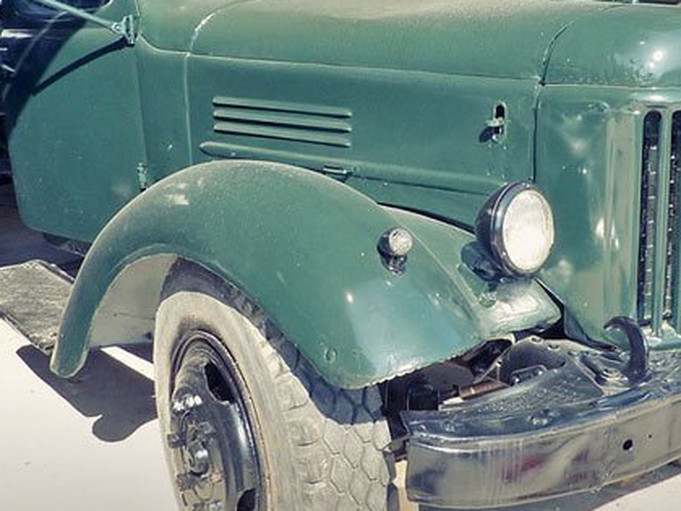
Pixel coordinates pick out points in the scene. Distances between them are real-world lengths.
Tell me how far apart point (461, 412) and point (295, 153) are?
3.64 ft

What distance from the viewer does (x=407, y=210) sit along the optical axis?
2801 millimetres

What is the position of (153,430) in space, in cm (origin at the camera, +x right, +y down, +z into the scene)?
(-66, 61, 376)

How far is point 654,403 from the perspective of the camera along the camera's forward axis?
88.8 inches

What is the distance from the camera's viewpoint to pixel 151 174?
3564 millimetres

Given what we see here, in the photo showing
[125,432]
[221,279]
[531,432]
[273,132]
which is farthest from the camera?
[125,432]

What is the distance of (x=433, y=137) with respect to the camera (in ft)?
8.88

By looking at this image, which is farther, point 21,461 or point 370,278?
point 21,461

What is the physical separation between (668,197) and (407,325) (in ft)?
2.54

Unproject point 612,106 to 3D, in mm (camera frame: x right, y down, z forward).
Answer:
(623, -342, 2378)

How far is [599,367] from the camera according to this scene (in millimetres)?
2379

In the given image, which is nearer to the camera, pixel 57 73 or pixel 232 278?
pixel 232 278

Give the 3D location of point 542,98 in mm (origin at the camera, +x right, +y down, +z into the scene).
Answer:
(482, -376, 2481)

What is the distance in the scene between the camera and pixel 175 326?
8.94ft

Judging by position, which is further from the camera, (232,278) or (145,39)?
(145,39)

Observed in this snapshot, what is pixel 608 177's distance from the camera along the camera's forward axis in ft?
7.92

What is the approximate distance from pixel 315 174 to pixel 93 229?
1528 mm

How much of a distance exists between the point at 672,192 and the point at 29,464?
2.24 m

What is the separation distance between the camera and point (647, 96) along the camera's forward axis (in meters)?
2.37

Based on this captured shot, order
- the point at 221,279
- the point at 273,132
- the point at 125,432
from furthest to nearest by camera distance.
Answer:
the point at 125,432 → the point at 273,132 → the point at 221,279

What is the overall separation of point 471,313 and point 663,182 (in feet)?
1.92

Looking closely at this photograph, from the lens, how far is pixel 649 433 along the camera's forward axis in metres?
2.27

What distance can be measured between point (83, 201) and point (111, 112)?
40cm
